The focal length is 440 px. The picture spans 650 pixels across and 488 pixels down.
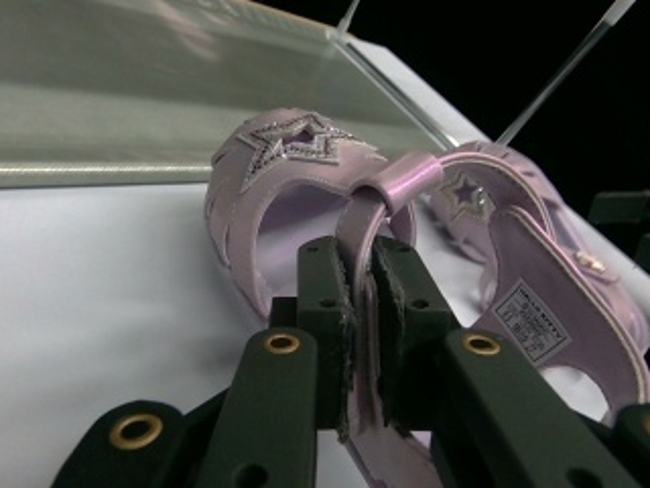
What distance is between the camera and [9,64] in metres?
0.22

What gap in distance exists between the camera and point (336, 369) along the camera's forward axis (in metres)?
0.08

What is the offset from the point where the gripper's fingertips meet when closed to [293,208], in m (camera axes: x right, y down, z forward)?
(-0.020, -0.022, 0.066)

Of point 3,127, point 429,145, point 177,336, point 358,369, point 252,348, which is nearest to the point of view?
point 252,348

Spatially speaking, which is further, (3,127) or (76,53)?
(76,53)

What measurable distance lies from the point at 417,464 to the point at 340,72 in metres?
0.44

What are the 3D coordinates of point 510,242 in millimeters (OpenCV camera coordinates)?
(57, 0, 136)

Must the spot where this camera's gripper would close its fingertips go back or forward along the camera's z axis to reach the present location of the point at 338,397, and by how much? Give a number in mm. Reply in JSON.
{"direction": "back", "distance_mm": 31}

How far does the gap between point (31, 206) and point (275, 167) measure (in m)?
0.11

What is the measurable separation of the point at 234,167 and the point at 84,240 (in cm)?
7.2

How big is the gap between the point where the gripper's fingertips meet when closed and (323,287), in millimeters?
29

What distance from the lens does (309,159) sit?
142mm

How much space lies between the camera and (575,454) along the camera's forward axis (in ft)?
0.17

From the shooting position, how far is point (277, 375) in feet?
0.21

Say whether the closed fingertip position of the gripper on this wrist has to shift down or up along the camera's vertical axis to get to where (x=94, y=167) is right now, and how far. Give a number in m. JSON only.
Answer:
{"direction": "up", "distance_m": 0.042}

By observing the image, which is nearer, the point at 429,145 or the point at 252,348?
the point at 252,348

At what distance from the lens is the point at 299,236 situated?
0.594 ft

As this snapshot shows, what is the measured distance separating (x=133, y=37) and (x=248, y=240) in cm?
25.1

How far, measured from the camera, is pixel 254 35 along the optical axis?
1.377 feet

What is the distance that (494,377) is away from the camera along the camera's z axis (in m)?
0.06

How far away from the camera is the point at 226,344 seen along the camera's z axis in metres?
0.17

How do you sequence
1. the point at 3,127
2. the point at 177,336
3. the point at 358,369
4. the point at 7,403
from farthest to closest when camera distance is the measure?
1. the point at 3,127
2. the point at 177,336
3. the point at 7,403
4. the point at 358,369

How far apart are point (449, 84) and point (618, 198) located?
1.07 metres

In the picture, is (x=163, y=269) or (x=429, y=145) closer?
(x=163, y=269)

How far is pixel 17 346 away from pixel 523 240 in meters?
0.16

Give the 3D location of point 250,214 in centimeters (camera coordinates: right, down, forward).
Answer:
(-2.2, -0.9, 13.3)

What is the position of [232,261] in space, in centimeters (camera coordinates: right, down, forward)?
(-2.9, 0.5, 13.8)
